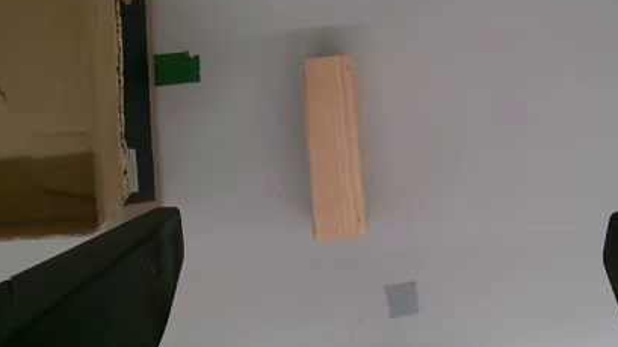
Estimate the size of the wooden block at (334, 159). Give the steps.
Actual size ≈ 12.3 cm
Edges: (327, 58), (341, 237)
Size in the image = √((341 − 327)² + (237 − 58)²) = 180 px
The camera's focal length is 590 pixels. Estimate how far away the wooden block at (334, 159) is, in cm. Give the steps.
Depth = focal length × actual size ÷ size in the image = 590 × 12.3 ÷ 180 = 40.3 cm
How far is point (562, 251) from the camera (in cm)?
45.2
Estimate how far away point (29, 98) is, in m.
0.463
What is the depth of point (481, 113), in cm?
46.2
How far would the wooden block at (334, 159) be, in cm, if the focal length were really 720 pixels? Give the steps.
Depth = focal length × actual size ÷ size in the image = 720 × 12.3 ÷ 180 = 49.2 cm
